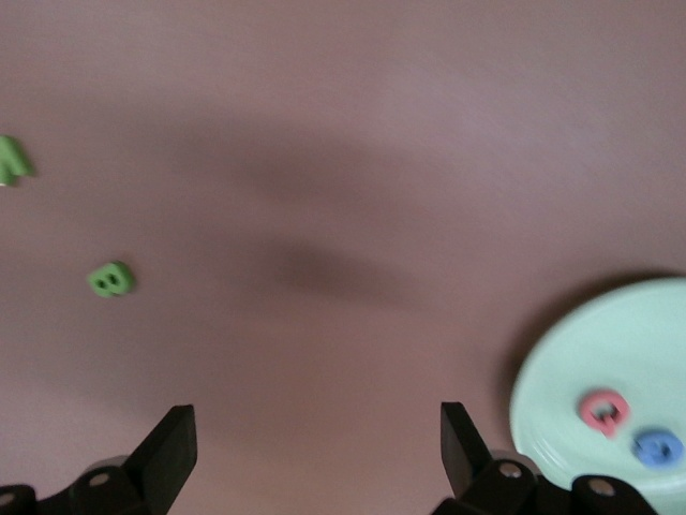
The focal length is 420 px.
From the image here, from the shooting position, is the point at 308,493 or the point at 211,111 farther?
the point at 308,493

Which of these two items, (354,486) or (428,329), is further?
(354,486)

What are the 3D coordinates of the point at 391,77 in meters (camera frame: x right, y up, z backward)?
(0.030, 0.118, -0.269)

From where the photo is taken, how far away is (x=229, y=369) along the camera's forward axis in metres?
0.35

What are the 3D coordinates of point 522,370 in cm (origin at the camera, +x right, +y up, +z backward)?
(13.4, -8.4, -31.3)

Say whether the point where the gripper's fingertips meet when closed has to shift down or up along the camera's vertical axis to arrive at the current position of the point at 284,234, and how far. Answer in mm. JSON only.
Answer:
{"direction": "up", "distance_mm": 78}

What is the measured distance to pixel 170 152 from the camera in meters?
0.30

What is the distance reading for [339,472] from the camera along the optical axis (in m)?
0.36

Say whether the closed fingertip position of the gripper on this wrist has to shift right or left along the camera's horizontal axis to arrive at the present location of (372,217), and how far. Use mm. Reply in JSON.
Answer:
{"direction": "right", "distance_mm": 30}

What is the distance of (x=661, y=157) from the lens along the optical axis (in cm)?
26.1

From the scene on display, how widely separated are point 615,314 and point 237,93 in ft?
1.00

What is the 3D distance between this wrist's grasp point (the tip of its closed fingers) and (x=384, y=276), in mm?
156

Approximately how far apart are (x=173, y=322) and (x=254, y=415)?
0.11 metres

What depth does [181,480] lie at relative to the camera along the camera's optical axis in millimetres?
135

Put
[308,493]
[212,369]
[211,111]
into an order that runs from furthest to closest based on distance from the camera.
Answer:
[308,493] → [212,369] → [211,111]

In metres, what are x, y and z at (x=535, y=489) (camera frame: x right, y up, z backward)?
(0.045, -0.055, -0.098)

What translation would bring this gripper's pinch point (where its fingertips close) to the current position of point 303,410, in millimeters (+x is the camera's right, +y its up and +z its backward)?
(-24, -68, -186)

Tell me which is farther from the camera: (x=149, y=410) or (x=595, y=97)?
(x=149, y=410)

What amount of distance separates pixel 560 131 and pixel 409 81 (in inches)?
4.01

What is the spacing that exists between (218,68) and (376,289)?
0.625 ft

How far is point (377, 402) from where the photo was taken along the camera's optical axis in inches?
13.31

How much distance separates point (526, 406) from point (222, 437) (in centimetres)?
25.7

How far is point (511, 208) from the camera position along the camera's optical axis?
282 mm

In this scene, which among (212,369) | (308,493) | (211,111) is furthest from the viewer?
(308,493)

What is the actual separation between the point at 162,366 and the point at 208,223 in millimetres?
138

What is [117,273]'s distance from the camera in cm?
32.5

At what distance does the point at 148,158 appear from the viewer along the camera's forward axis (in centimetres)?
30.6
